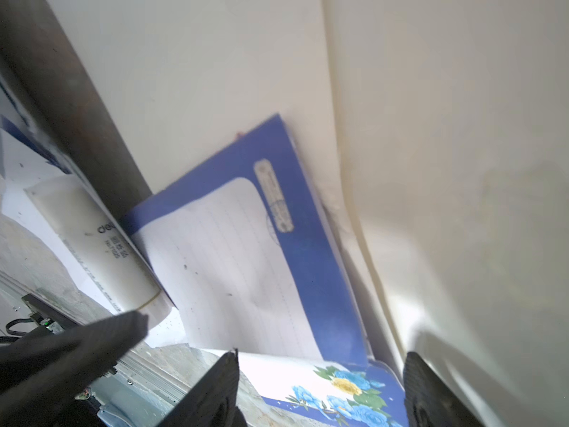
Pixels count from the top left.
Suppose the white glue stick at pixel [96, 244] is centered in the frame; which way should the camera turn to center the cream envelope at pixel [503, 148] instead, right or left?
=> right
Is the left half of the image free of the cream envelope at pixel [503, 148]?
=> yes
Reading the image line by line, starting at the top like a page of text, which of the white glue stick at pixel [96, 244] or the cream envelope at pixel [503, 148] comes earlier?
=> the cream envelope
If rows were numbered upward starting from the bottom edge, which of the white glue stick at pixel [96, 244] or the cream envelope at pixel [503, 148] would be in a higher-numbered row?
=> the cream envelope
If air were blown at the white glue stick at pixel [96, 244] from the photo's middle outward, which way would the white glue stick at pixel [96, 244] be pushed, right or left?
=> left
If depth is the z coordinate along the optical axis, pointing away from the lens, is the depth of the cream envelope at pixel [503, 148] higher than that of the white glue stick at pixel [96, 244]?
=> no
